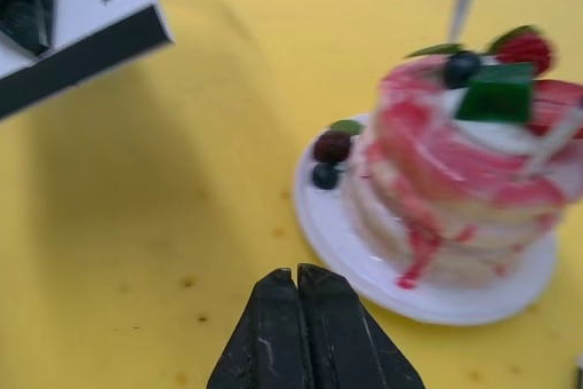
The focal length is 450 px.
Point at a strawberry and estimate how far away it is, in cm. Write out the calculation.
Position in the image: (524, 44)
Opposite edges: (498, 38), (553, 56)
Apparent size = sqrt((553 - 498)^2 + (56 - 38)^2) = 58 px
Physical size: about 1.9 cm
Distance from the camera = focal length * physical size / apparent size = 450 * 1.9 / 58 = 14.7 cm
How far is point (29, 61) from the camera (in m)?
0.13
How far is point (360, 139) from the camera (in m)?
0.19
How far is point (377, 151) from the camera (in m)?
0.17
